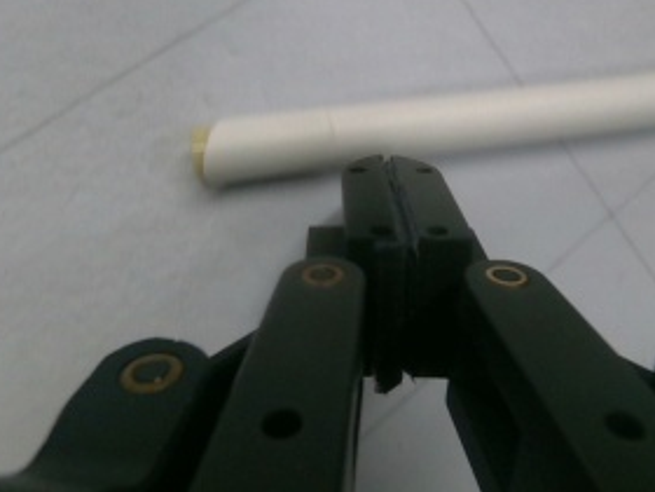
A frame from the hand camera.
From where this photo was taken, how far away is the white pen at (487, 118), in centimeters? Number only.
11.9
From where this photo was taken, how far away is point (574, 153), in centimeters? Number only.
12.4
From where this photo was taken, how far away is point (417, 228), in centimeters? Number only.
8.1
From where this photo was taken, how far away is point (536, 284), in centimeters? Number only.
7.6
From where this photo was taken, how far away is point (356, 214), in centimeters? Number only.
8.7
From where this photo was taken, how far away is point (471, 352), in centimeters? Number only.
7.7
